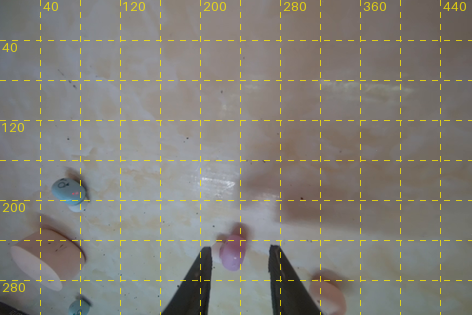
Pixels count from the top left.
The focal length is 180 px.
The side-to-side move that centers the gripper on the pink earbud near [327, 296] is 2.0 inches right.
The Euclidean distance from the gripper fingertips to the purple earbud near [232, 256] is 0.7 inches.
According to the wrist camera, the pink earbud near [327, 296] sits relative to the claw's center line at 1.2 inches down.
